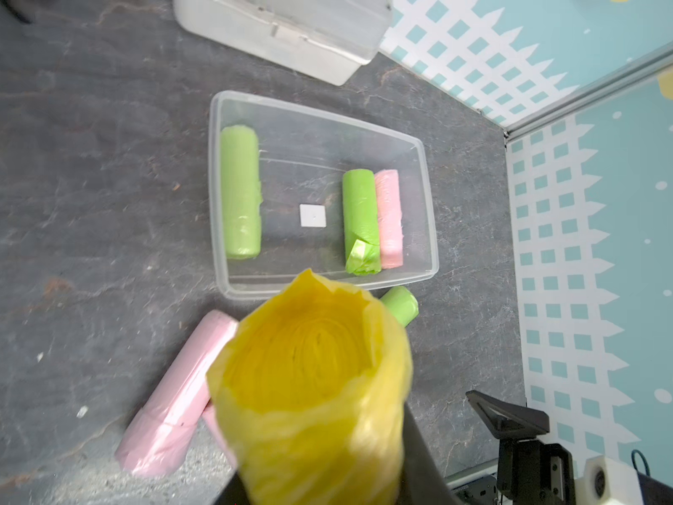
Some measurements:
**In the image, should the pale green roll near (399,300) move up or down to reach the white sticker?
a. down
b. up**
b.

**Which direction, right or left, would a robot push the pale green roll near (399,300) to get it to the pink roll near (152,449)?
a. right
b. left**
b.

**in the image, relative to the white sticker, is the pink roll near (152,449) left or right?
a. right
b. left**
b.

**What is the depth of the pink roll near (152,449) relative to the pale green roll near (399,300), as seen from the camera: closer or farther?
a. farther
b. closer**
b.

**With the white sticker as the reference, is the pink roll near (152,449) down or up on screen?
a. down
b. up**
a.

